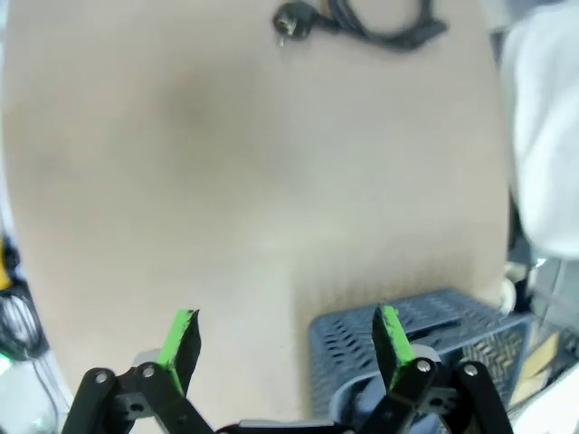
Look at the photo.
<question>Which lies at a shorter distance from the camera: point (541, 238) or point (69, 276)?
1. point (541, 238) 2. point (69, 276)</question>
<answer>2</answer>
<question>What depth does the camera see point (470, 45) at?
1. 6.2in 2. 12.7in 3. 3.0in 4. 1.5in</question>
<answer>2</answer>
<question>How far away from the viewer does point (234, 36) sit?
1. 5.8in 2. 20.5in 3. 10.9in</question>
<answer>3</answer>
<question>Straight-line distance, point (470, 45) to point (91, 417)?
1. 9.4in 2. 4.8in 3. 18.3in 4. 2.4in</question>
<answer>3</answer>
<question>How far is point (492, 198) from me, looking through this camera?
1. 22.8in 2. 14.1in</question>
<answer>2</answer>
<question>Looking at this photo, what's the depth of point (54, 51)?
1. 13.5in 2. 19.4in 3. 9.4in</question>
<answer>3</answer>
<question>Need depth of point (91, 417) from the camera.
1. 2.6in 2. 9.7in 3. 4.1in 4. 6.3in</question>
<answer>1</answer>
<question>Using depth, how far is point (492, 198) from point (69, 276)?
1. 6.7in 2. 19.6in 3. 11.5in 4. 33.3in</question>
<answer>2</answer>
